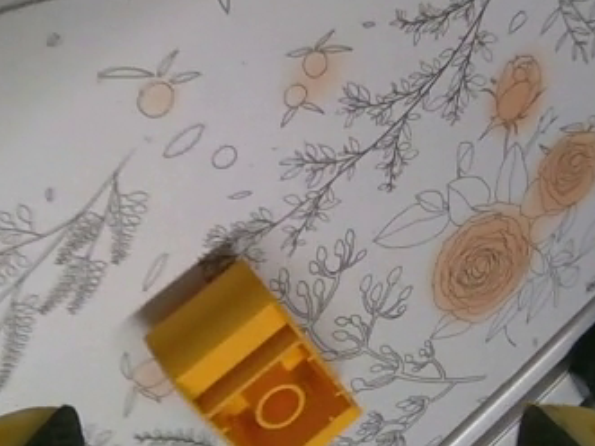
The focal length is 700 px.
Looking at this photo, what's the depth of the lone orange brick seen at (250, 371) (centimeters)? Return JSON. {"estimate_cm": 17.1}
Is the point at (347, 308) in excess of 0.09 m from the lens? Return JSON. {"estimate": true}
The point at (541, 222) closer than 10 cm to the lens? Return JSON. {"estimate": false}
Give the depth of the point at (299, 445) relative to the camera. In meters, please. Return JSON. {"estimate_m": 0.188}
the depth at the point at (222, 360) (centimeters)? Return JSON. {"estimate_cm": 17.0}
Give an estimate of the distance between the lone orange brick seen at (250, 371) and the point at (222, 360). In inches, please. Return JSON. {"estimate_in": 0.3}
